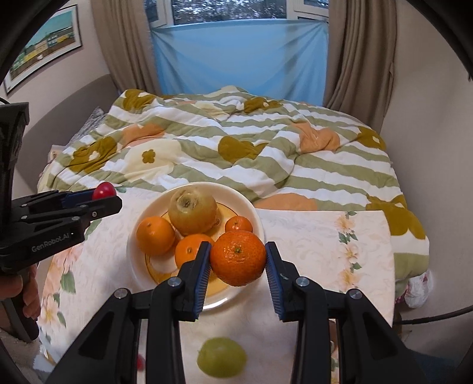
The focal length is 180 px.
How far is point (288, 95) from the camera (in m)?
1.17
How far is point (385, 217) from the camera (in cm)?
25.0
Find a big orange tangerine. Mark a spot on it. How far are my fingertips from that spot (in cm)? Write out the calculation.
Where the fingertips would meet: at (238, 251), depth ≈ 12.9 cm
Big orange tangerine: at (238, 258), depth ≈ 9.5 cm
Forward = object depth - fingertip depth = 9.5 - 12.9 = -3.4 cm
Right of the fingertips ≈ 0.0 cm
Down from the fingertips ≈ -0.6 cm
Total distance = sqrt(forward^2 + right^2 + down^2) = sqrt((-3.4)^2 + 0.0^2 + (-0.6)^2) = 3.5 cm
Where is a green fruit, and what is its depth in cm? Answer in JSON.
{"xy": [221, 357], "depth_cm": 13.3}
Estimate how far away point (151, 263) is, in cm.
24.1
